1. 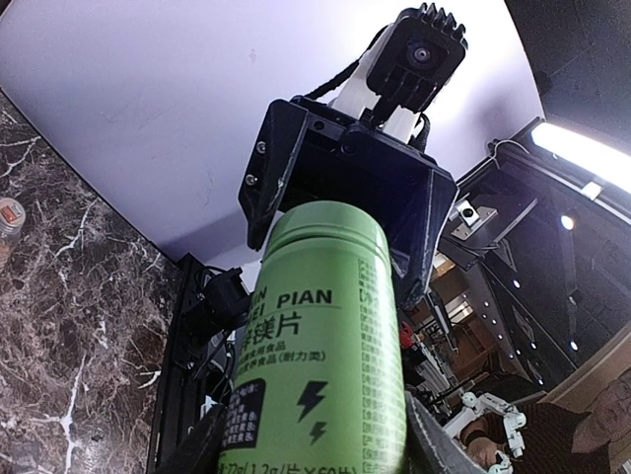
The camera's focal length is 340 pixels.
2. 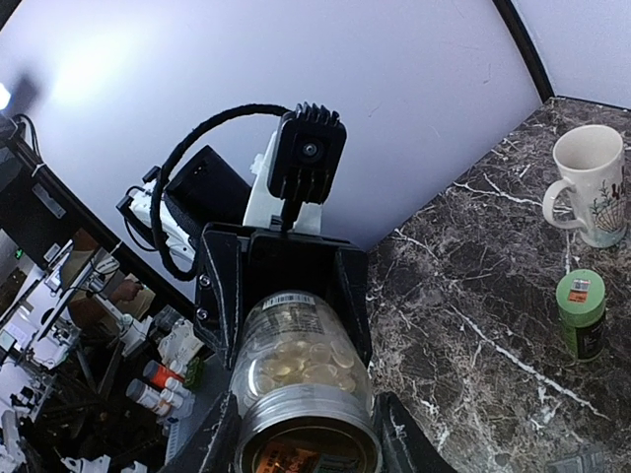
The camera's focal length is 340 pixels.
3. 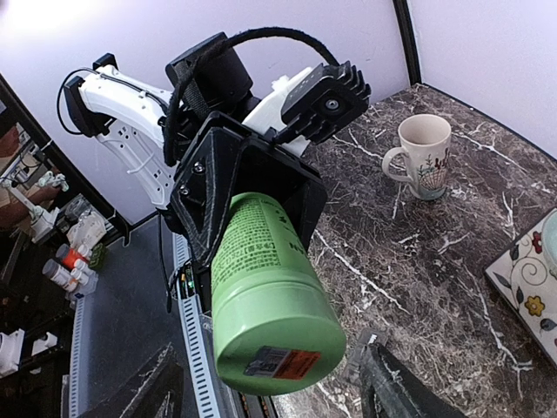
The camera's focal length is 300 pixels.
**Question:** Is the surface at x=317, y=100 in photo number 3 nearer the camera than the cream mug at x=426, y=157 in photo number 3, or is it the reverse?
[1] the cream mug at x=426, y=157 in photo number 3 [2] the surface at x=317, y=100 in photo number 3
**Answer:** [2]

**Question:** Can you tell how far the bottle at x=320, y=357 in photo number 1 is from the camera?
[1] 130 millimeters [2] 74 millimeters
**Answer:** [2]

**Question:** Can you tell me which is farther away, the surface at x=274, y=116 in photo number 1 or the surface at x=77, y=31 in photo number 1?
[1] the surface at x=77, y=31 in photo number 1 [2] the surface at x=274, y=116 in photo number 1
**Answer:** [1]

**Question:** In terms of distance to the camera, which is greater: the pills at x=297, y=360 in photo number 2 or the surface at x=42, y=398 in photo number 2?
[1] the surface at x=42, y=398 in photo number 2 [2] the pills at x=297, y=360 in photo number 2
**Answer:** [1]

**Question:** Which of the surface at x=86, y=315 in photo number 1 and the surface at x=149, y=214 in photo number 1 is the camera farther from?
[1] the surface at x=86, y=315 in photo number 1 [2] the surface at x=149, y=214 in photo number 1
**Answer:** [2]

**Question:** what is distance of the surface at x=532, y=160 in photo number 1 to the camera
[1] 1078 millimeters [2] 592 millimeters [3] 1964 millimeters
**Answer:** [2]

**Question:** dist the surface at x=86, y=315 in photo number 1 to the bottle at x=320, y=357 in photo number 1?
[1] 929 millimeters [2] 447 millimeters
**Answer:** [2]

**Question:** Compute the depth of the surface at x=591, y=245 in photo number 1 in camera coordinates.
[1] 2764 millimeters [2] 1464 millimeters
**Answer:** [1]

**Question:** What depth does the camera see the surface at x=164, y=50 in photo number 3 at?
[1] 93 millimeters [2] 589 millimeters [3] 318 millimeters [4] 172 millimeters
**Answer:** [2]

